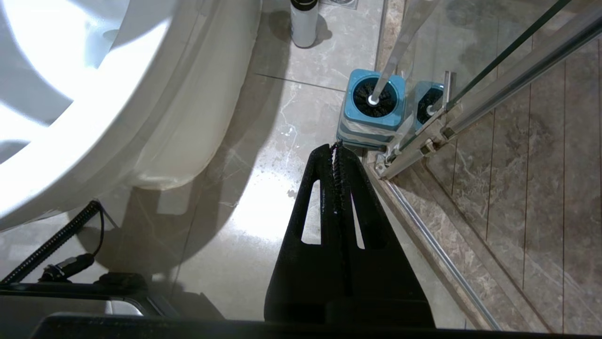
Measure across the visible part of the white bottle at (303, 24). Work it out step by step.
True size ≈ 5.5 cm
Edge pixels: (291, 24), (316, 24)
Size in pixels = 316 − 291 = 25 px
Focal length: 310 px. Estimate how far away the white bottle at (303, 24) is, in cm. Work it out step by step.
Distance = focal length × true size ÷ size in pixels = 310 × 5.5 ÷ 25 = 68.2 cm
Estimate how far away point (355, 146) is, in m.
0.645
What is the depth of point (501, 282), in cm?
59.0
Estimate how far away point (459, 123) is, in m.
0.328
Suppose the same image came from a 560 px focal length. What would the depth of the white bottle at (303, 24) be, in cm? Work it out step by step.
Distance = focal length × true size ÷ size in pixels = 560 × 5.5 ÷ 25 = 123.2 cm
